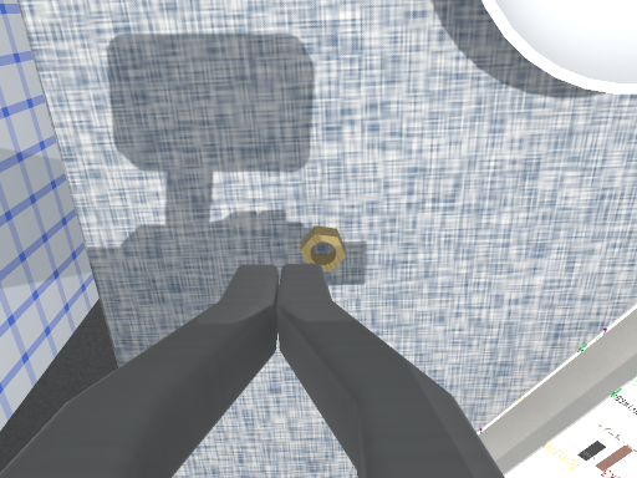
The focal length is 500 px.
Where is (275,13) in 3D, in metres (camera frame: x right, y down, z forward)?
(-0.015, -0.077, 0.170)

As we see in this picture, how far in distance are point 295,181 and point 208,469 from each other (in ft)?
0.557

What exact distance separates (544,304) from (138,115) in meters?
0.186

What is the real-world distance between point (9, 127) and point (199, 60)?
16.27 inches

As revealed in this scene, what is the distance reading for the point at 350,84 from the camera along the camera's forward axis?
18.0 centimetres

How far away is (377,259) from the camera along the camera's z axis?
0.211 metres

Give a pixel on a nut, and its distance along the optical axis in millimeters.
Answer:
(324, 259), 207 millimeters

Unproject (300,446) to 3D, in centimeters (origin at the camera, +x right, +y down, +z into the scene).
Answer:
(-0.9, 10.8, 25.9)

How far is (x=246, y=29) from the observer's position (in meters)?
0.173

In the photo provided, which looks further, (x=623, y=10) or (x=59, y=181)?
(x=59, y=181)

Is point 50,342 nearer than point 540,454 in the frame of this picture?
No

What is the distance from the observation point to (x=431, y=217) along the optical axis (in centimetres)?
20.3

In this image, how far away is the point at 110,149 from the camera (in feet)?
0.627

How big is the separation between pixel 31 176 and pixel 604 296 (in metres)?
0.535

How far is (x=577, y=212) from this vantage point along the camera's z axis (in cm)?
20.2

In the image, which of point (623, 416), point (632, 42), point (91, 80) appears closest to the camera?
point (632, 42)

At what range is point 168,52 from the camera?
0.577ft

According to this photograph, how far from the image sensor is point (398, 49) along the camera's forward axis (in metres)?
0.175
